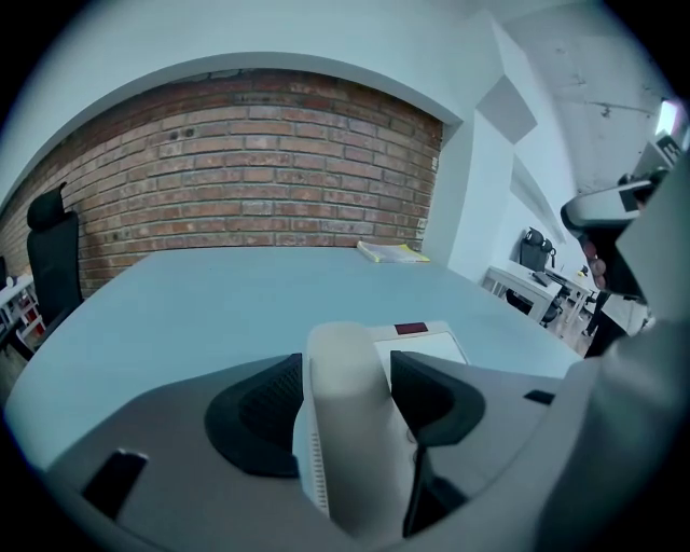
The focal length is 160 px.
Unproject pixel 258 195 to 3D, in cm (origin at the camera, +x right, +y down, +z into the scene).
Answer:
(-31.9, -28.4, 51.2)

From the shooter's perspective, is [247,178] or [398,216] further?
[398,216]

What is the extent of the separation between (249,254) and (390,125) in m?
0.755

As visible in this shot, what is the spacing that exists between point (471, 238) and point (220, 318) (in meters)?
0.949

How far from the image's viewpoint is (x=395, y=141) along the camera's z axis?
0.564 metres

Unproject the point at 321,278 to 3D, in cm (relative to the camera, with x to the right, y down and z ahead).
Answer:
(-6.3, 1.1, 40.7)

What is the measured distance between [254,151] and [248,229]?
0.928 ft

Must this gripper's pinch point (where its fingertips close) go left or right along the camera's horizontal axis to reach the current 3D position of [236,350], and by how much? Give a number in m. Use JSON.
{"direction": "left", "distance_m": 0.155}

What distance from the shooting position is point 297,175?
1.723 feet

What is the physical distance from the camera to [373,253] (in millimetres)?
599

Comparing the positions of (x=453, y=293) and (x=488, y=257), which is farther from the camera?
(x=488, y=257)

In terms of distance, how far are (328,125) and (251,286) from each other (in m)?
0.609

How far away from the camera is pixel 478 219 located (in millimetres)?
626

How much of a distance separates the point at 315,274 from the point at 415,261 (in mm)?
408

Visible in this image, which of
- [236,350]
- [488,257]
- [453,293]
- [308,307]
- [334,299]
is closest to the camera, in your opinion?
[236,350]

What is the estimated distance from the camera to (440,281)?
0.470 metres

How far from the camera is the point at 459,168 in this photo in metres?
0.554

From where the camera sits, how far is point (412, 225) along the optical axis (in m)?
0.761

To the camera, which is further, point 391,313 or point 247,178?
point 247,178

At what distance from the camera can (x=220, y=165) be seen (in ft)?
1.384

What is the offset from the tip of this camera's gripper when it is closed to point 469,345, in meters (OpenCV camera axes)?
(0.203, 0.070, 0.119)

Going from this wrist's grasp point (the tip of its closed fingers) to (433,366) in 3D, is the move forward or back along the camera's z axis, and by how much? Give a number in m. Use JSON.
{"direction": "back", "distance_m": 0.049}

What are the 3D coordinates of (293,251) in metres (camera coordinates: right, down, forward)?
(-0.193, -0.082, 0.573)

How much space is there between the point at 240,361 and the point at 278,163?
606 millimetres

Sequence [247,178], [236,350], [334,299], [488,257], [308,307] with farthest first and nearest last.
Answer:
[488,257] > [247,178] > [334,299] > [308,307] > [236,350]

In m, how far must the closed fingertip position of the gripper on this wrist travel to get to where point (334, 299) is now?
0.222

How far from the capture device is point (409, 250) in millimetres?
724
